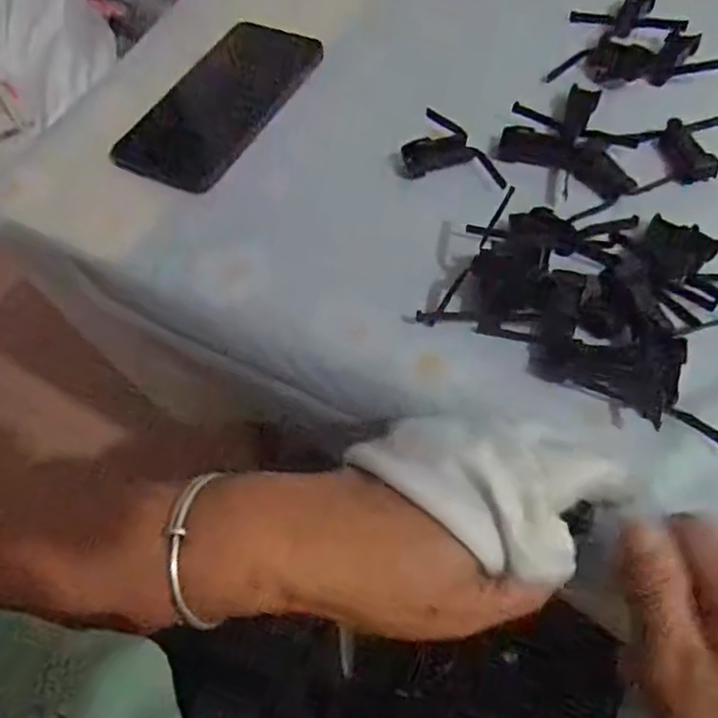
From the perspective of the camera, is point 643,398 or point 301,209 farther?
point 301,209

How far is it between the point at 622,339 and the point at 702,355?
41 millimetres

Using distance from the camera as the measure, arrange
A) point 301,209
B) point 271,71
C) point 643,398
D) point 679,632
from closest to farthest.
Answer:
point 679,632
point 643,398
point 301,209
point 271,71

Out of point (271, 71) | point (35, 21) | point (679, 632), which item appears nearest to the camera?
point (679, 632)

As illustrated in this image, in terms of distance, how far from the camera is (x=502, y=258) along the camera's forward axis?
377mm

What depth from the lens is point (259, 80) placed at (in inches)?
18.61

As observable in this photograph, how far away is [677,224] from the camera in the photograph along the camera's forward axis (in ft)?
1.27

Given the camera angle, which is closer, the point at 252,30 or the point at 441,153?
the point at 441,153

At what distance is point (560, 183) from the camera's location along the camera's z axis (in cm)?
41.5

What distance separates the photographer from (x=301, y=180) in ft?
1.39

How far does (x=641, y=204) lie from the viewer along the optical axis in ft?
1.30

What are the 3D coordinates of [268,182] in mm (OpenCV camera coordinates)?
(-59, -115, 425)

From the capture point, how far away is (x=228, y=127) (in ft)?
1.49

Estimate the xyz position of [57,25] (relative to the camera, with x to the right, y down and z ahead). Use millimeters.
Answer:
(-439, -485, 958)

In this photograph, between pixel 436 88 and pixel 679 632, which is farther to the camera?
pixel 436 88

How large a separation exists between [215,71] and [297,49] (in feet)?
0.21

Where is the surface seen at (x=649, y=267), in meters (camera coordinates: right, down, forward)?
(0.167, -0.052, 0.373)

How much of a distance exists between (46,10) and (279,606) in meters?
1.00

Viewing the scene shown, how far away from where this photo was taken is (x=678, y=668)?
0.23 metres

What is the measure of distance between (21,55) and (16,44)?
1.5 cm

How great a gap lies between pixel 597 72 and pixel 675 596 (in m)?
0.38

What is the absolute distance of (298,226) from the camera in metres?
0.40

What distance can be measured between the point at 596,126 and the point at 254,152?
23.1cm
